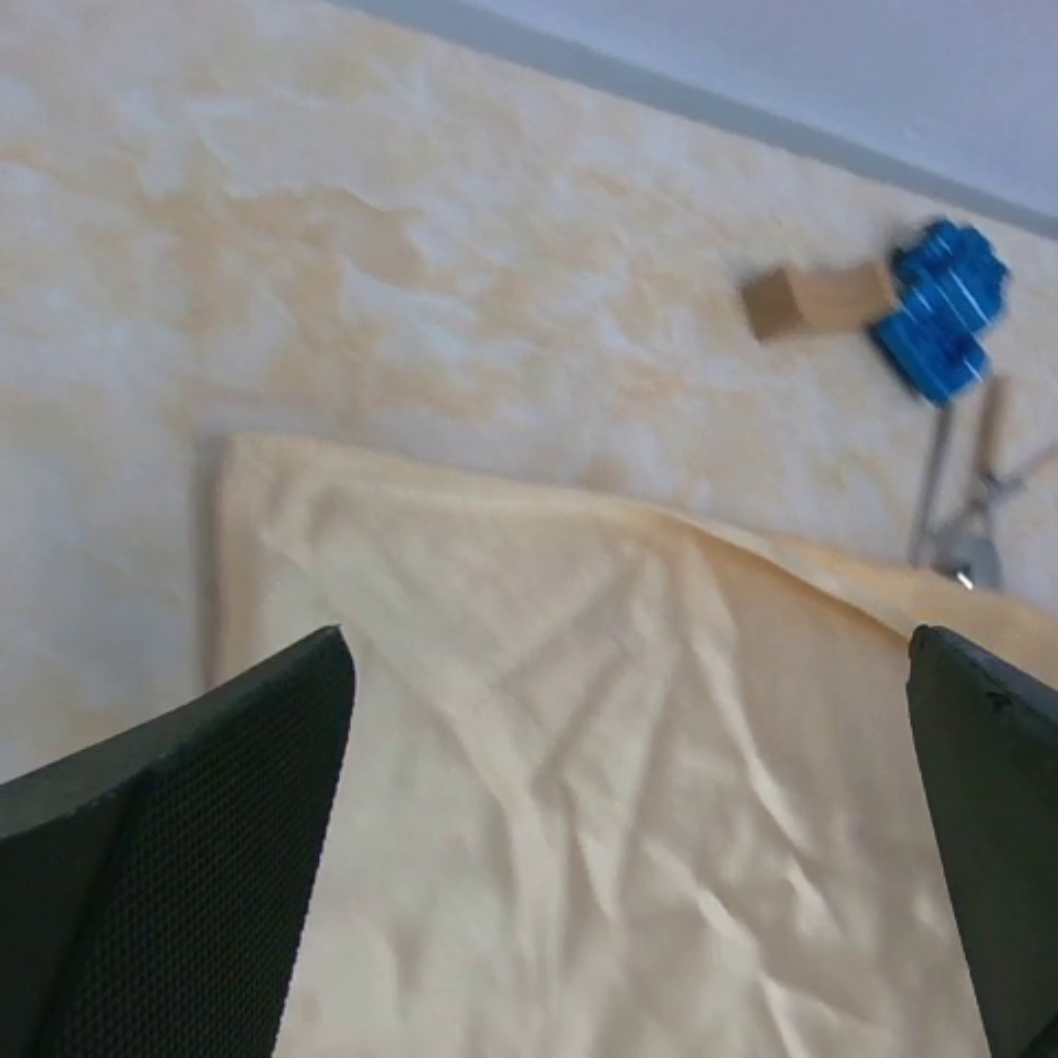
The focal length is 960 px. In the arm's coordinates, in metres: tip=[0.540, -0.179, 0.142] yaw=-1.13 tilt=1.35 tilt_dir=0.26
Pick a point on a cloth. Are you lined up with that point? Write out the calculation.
Cloth: at (631, 871)
Going straight down, the gripper lands at: (326, 760)
Offset right in the image ~ 0.099 m
Offset up in the image ~ -0.021 m
Image right, in the arm's axes = (cos(yaw), sin(yaw)) = (cos(-1.13), sin(-1.13)) = (0.427, -0.904)
Image up, in the arm's axes = (-sin(yaw), cos(yaw)) = (0.904, 0.427)
Move = offset right * image right + offset up * image up = 0.099 * (0.427, -0.904) + (-0.021) * (0.904, 0.427) = (0.023, -0.098) m
New position = tip + move = (0.540, -0.179) + (0.023, -0.098) = (0.563, -0.277) m
Distance to move = sqrt(0.023**2 + (-0.098)**2) = 0.101 m
Lined up (within 0.02 m)? 0.101 >= 0.02, so no
